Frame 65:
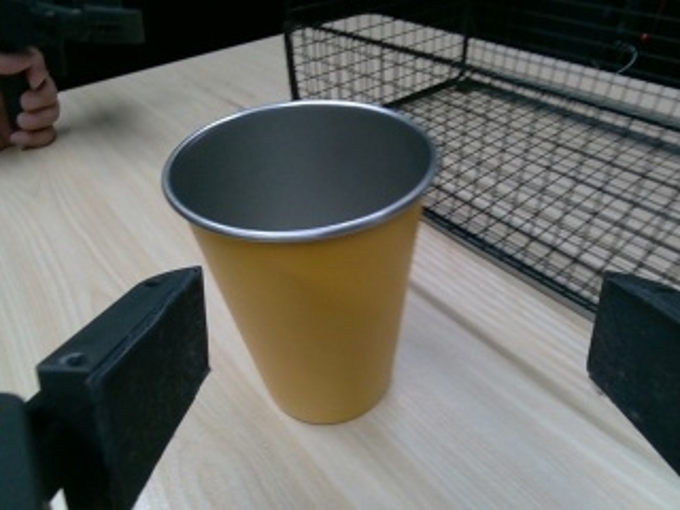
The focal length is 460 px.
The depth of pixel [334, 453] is 0.188 meters.
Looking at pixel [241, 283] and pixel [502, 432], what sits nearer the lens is pixel [241, 283].
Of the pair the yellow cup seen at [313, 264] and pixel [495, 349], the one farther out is pixel [495, 349].
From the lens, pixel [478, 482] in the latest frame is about 0.176 meters away.
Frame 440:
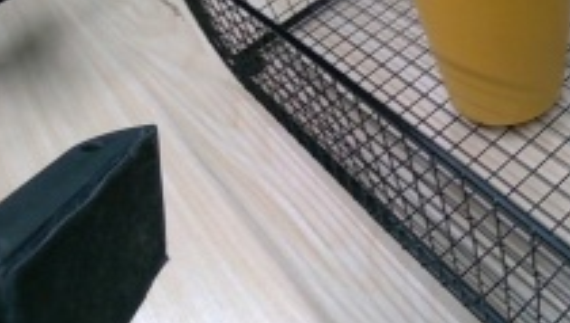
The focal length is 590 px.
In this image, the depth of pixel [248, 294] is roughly 0.287 meters.
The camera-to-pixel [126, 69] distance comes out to 0.443 meters.
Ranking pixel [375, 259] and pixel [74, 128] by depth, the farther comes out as pixel [74, 128].
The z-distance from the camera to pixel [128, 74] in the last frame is 0.437 meters.
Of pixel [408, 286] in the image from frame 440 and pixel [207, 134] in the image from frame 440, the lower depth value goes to pixel [408, 286] in the image from frame 440.
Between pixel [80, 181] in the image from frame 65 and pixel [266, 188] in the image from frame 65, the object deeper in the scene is pixel [80, 181] in the image from frame 65.
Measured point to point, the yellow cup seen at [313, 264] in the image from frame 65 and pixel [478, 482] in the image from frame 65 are 0.117 meters apart.
